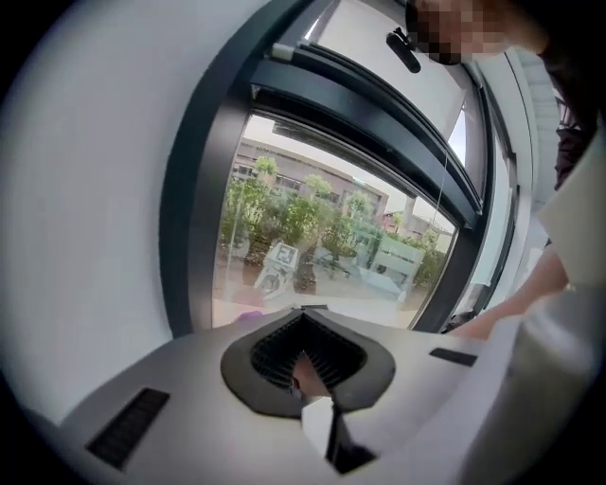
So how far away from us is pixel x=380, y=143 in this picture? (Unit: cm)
Its depth is about 20.9 centimetres.
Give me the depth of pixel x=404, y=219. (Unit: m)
Depth: 0.381 metres.
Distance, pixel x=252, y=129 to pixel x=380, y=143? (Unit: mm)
Approximately 241 millimetres.
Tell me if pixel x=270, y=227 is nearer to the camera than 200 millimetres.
No
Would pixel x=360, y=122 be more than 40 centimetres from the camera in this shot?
No
